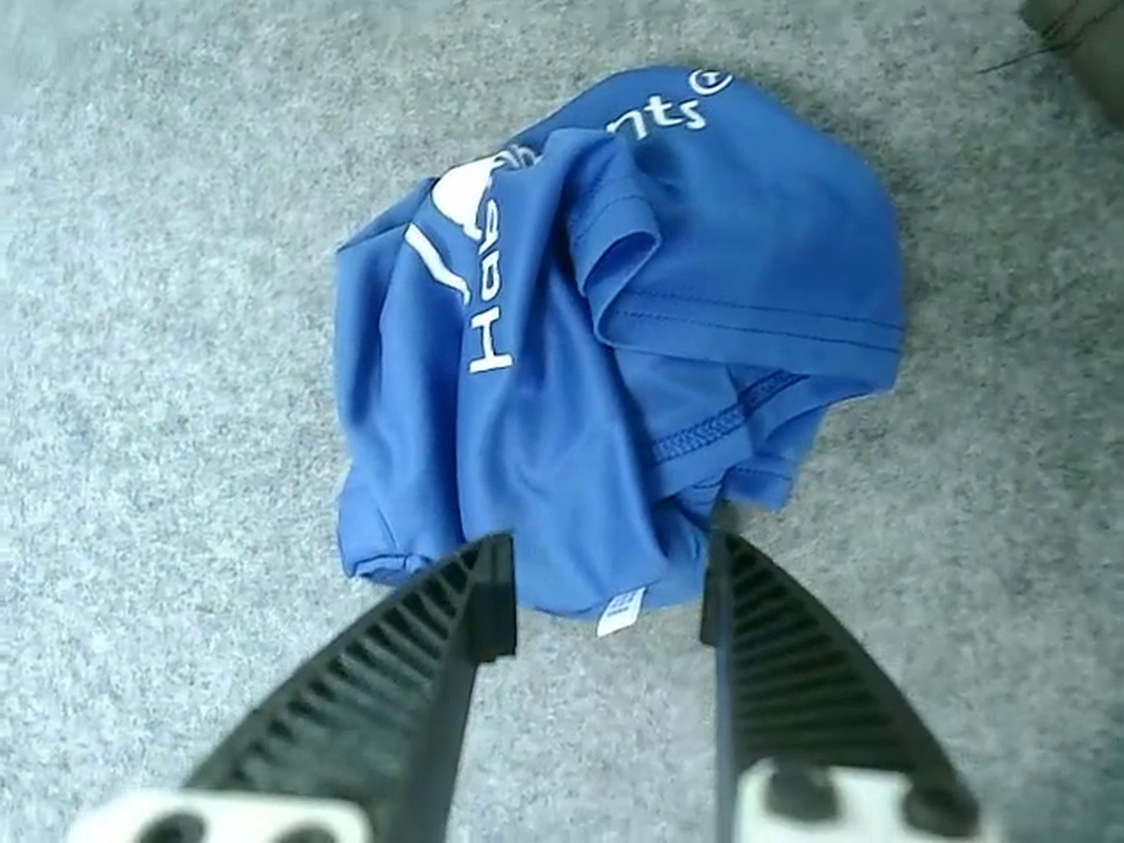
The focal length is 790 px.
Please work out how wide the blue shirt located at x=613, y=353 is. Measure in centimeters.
17.8 centimeters
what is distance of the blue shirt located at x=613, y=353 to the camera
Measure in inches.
9.1 inches
